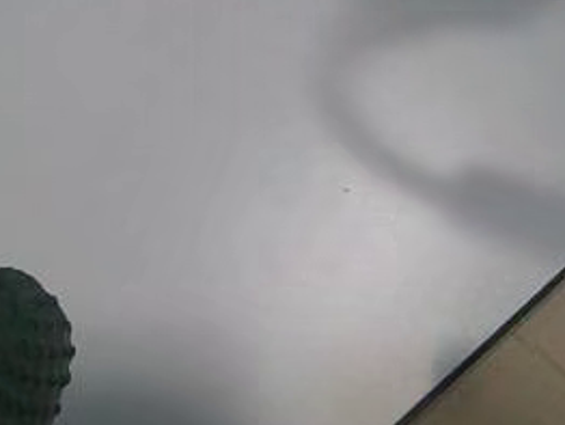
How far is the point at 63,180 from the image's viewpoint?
16.4 centimetres

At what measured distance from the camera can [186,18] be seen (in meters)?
0.196

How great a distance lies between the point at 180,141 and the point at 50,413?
89mm

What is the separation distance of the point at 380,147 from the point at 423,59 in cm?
3.1

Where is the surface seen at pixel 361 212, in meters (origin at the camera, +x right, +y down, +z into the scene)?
(0.015, 0.000, 0.174)

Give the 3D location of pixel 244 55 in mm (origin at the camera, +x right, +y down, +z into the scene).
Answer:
(-9, -34, 193)

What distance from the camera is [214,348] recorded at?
149 mm

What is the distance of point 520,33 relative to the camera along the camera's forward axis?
0.218m

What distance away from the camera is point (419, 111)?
194 millimetres

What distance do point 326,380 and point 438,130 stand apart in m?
0.068

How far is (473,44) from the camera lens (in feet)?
0.695

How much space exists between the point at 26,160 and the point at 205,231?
1.43 inches

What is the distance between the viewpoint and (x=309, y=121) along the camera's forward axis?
186mm

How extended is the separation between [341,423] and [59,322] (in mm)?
64

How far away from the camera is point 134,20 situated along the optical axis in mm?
193

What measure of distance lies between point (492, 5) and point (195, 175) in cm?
9.8

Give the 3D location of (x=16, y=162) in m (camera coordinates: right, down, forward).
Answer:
(-0.050, -0.009, 0.163)

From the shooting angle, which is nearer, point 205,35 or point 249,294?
point 249,294

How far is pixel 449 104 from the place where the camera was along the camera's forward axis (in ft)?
0.649
